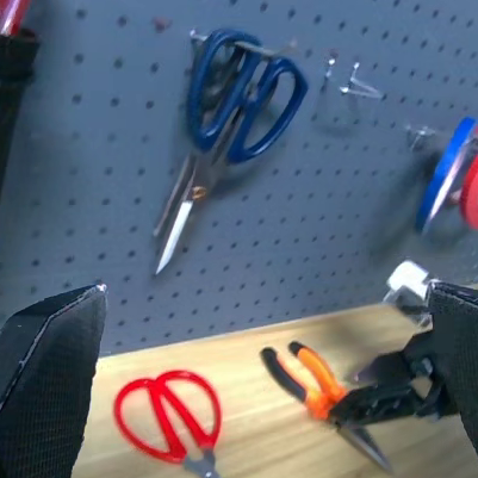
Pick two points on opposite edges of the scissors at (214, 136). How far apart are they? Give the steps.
Physical size ≈ 15.2 cm
Opposite edges: (154, 234), (263, 56)
Size in pixels = sqrt((263 - 154)^2 + (234 - 56)^2) = 209 px
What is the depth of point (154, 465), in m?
0.36
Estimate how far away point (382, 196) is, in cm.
47.8
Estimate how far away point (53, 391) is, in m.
0.07
